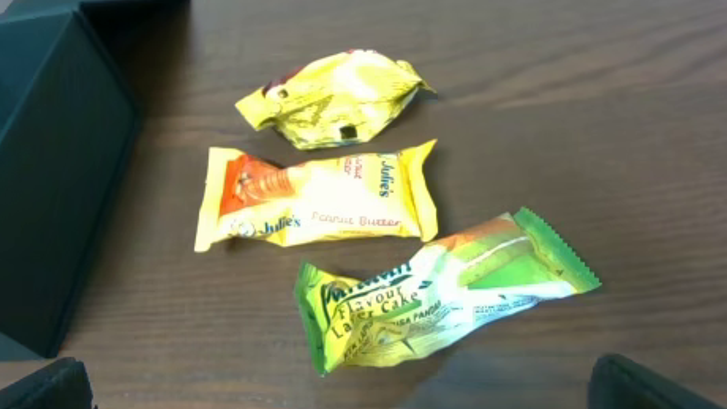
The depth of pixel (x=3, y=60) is 0.307 m.
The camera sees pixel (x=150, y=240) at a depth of 0.273 m.
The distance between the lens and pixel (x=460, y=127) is 0.296 m.
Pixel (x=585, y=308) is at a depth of 0.221 m.
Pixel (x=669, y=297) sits 0.220 m from the camera.
